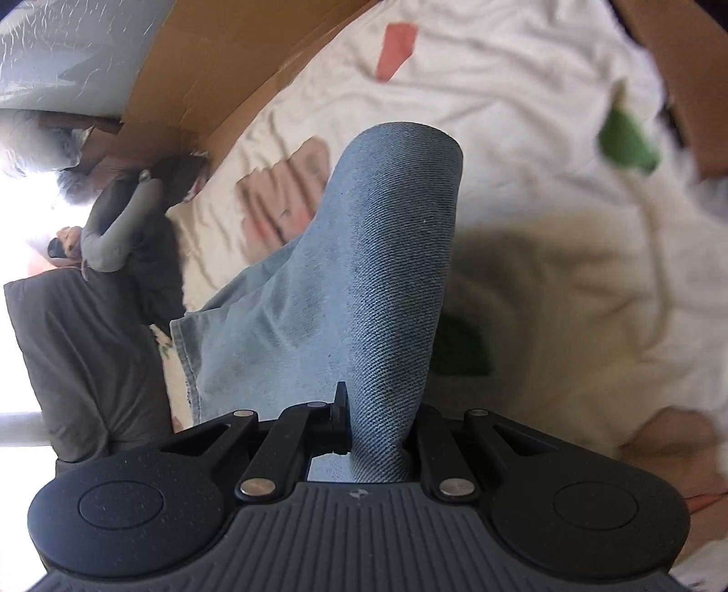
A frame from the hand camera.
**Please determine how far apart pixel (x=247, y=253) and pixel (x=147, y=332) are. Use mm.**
478 millimetres

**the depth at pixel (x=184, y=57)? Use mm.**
369 millimetres

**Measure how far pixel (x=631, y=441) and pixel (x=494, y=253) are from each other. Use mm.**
157 millimetres

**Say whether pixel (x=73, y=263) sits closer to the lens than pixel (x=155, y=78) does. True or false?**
false

